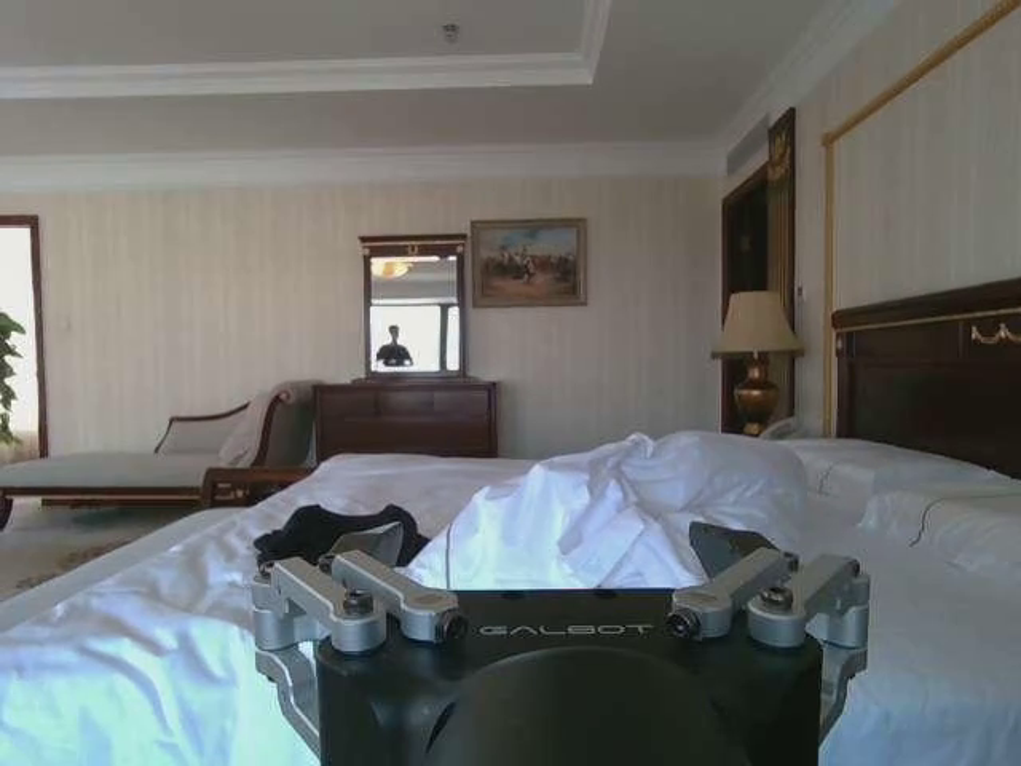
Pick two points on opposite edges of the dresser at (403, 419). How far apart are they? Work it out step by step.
Actual span: about 114.7 cm
Edge pixels: (314, 421), (496, 417)
Span in pixels = sqrt((496 - 314)^2 + (421 - 417)^2) = 182 px
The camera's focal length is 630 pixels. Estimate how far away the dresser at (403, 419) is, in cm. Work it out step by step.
Depth = focal length * actual span / span in pixels = 630 * 114.7 / 182 = 397.0 cm
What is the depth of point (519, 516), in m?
0.914
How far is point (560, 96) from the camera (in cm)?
351.7
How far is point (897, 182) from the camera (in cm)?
227.0
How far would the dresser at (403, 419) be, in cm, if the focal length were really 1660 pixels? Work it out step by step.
Depth = focal length * actual span / span in pixels = 1660 * 114.7 / 182 = 1046.2 cm
